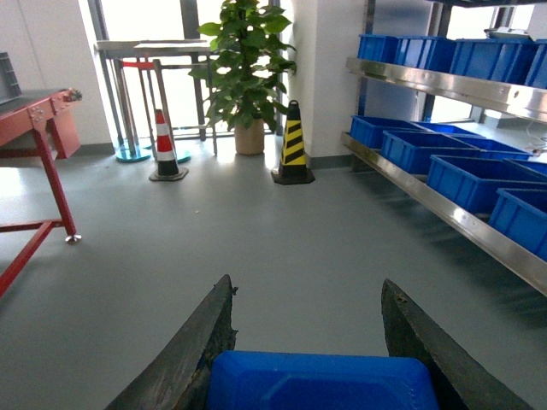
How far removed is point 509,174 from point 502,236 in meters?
0.671

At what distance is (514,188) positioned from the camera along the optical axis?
1511mm

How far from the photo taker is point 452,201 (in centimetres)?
163.7

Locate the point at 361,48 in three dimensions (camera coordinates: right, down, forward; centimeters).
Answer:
(57.0, -115.4, 237.7)

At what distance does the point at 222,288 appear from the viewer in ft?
0.326

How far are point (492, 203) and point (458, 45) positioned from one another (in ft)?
2.381

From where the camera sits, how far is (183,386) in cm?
6.0

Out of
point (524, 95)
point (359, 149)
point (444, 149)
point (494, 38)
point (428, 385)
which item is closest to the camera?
point (428, 385)

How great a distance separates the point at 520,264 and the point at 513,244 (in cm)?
7.7

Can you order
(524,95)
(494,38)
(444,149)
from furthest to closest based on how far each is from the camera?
(444,149), (494,38), (524,95)

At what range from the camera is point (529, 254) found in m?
1.237

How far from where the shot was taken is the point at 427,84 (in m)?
1.686

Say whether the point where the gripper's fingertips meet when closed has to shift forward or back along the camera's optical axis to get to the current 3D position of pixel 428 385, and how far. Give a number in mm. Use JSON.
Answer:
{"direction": "back", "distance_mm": 36}

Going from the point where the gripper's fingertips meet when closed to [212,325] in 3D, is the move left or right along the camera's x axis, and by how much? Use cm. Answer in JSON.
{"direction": "left", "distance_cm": 2.2}

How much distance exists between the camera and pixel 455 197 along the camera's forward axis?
161.4 centimetres

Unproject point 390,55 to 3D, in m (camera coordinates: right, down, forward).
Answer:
(0.680, -0.973, 2.089)

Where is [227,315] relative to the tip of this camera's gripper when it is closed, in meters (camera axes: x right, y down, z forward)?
(-0.019, -0.003, -0.034)

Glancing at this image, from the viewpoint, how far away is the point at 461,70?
1514 millimetres

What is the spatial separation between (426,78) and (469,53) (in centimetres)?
24.5

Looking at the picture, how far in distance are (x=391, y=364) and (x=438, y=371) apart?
0.45 inches

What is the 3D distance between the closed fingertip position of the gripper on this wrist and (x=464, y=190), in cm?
168.6

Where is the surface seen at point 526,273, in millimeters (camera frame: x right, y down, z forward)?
(905, 222, 1247)

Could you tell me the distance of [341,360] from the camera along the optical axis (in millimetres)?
70

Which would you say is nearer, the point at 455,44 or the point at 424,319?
the point at 424,319

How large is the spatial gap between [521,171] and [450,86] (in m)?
0.645

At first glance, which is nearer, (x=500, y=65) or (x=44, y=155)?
(x=500, y=65)

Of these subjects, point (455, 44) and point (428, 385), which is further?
point (455, 44)
